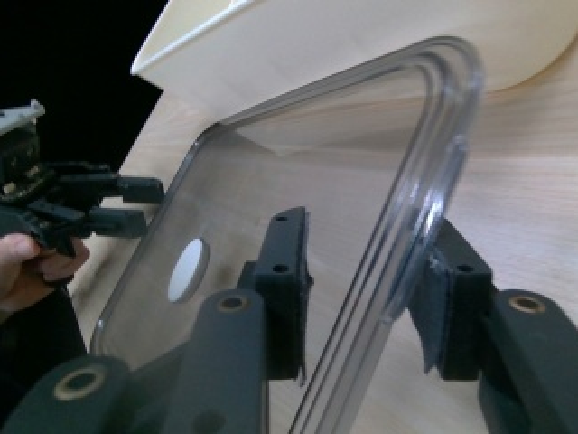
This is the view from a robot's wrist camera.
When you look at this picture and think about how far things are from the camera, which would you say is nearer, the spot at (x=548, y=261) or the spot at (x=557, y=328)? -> The spot at (x=557, y=328)
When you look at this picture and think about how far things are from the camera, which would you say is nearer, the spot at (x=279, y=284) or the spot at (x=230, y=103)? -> The spot at (x=279, y=284)
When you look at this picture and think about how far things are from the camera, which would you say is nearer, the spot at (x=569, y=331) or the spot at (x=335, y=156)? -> The spot at (x=569, y=331)
